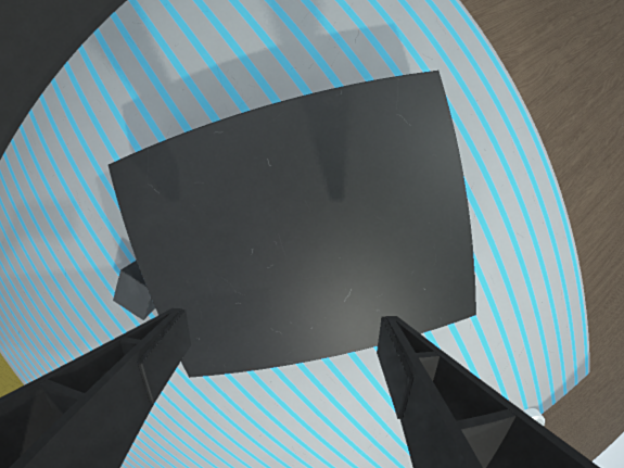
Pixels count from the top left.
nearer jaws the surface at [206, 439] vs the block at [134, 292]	the block at [134, 292]
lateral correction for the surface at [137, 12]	left
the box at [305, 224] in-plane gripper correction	right: 0.8 centimeters, then up: 3.0 centimeters
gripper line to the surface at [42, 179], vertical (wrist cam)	up: 6.4 centimeters
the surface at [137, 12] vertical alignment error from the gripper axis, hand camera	up: 21.3 centimeters
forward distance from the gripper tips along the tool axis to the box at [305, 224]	6.6 centimeters
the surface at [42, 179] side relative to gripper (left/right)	left
